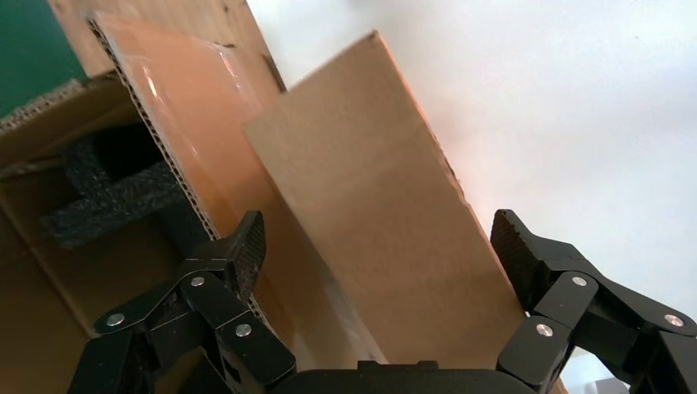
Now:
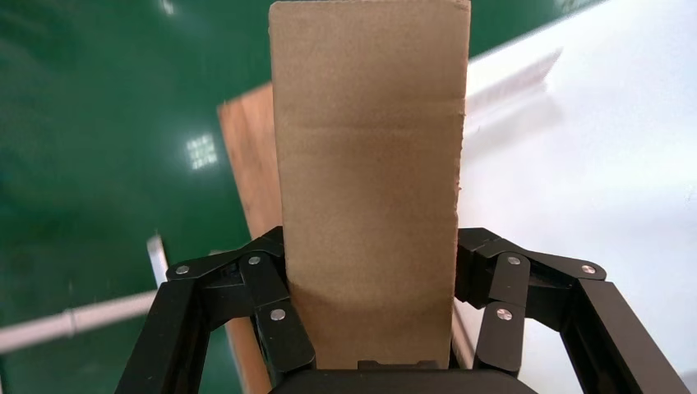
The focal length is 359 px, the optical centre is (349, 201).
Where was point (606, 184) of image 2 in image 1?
[616, 52]
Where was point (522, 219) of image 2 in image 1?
[464, 121]
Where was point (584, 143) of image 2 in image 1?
out of view
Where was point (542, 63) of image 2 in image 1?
out of view
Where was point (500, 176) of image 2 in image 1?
[432, 38]
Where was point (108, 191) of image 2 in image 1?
out of view
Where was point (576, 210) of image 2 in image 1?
[557, 103]
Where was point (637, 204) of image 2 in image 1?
[661, 89]
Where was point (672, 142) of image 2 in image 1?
out of view
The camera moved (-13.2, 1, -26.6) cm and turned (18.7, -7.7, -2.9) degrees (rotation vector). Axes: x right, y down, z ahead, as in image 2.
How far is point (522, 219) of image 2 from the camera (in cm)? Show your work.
Same point in image 1: (464, 121)
Lens distortion: small
Without the rotation = (464, 121) rotated by (-18.7, 7.7, 2.9) degrees = (519, 246)
Shift in y = 246 - 219 = 27 px
Pixels from centre = 246 - 201 = 45 px
Depth = (focal length * move down - pixels from centre * move ahead) / shift = (359 * 1 - 45 * (-26.6)) / 27 = (359 - (-1197)) / 27 = 1556 / 27 = 57.6 cm
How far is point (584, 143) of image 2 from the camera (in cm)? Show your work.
Same point in image 1: out of view, so can't triangulate
Depth by eye: about 56.9 cm
